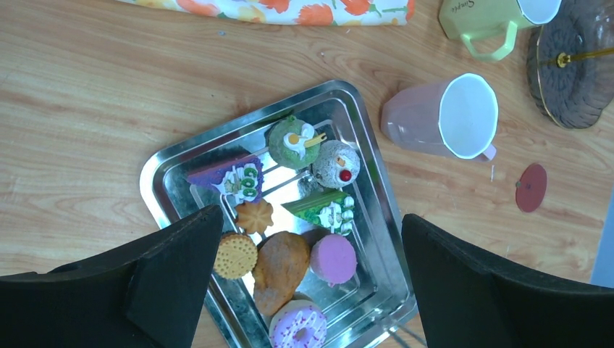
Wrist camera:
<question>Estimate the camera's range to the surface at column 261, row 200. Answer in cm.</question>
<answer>34cm</answer>
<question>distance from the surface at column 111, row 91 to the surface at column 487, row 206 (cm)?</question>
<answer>53cm</answer>
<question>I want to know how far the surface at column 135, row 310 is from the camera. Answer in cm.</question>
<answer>8cm</answer>
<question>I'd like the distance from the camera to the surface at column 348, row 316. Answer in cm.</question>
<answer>41cm</answer>
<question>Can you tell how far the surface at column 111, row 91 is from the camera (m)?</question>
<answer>0.28m</answer>
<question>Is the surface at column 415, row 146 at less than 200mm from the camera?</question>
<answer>no</answer>
